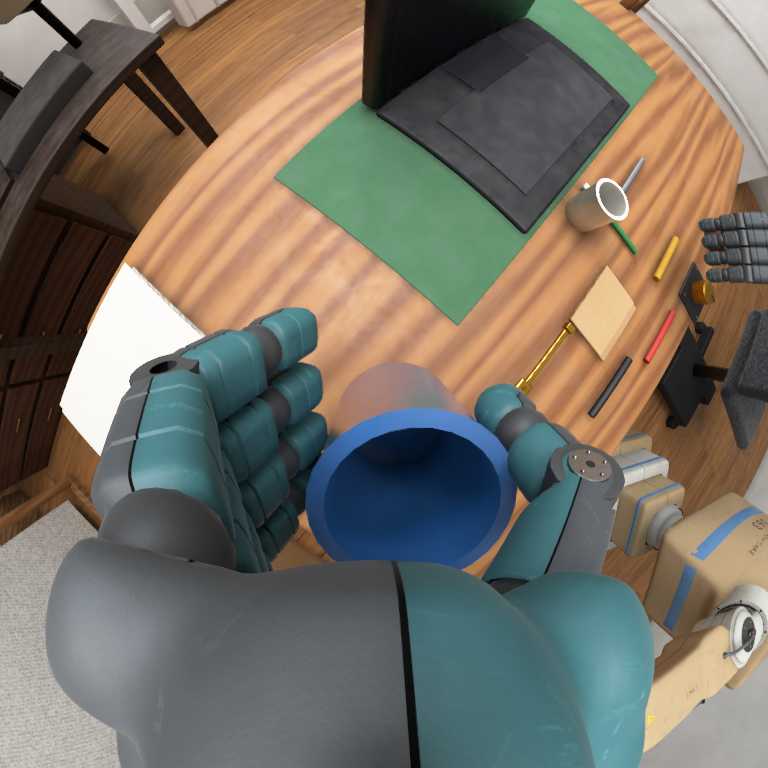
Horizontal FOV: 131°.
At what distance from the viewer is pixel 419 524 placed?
0.619 ft

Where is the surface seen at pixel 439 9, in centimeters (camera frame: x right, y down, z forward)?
(7.0, -47.6, 22.8)

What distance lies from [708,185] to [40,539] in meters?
2.685

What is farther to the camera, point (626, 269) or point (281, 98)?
point (626, 269)

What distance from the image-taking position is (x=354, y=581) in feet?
0.103

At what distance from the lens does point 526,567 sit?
73 millimetres

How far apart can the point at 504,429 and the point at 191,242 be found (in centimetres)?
49.8

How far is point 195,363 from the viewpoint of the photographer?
9.2 centimetres

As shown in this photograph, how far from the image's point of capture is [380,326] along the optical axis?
1.502 feet

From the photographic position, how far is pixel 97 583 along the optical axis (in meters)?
0.024

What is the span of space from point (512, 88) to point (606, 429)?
0.629 m

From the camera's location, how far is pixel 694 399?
121.6 centimetres

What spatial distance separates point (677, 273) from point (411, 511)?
718 mm

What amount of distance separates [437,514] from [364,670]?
183 mm

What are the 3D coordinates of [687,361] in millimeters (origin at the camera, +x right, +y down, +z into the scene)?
(1501, -111, 1178)

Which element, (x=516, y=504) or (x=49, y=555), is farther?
(x=49, y=555)

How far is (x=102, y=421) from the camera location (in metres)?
0.424

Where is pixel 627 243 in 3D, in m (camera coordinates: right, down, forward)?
(0.436, -0.252, 0.454)

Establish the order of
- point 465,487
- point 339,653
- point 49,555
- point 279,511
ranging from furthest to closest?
point 49,555 → point 465,487 → point 279,511 → point 339,653

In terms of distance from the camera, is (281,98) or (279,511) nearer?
(279,511)

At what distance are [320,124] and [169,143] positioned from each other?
48.08 inches

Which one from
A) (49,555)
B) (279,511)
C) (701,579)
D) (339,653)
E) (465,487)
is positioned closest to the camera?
(339,653)

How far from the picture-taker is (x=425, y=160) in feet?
1.371
